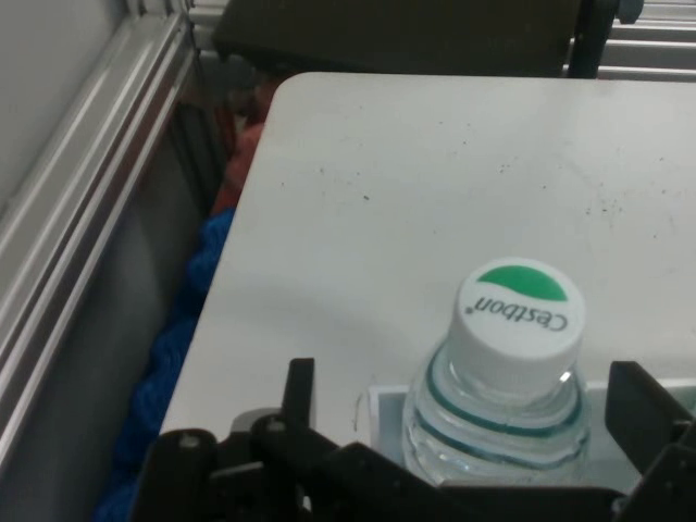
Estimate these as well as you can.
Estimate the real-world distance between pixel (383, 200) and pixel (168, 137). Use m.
About 0.426 m, straight-line.
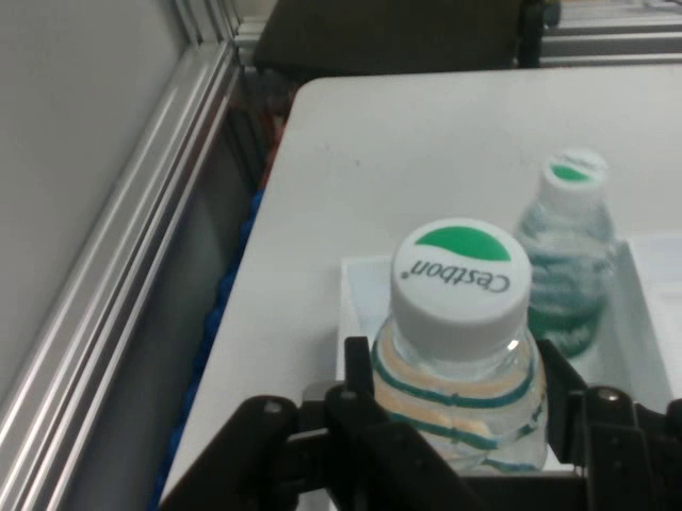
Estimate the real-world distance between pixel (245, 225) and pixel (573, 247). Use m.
About 0.603 m, straight-line.
